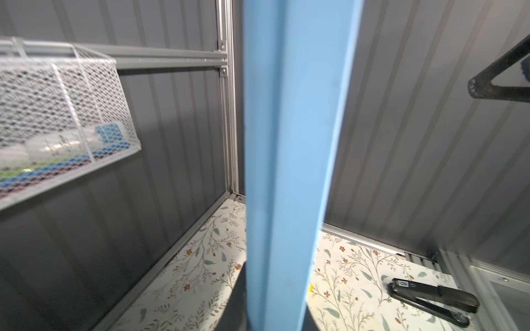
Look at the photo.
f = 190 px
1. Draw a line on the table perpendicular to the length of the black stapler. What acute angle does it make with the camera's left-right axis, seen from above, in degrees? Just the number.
66
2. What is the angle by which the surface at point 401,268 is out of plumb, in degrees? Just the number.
90
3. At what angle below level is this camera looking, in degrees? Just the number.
29
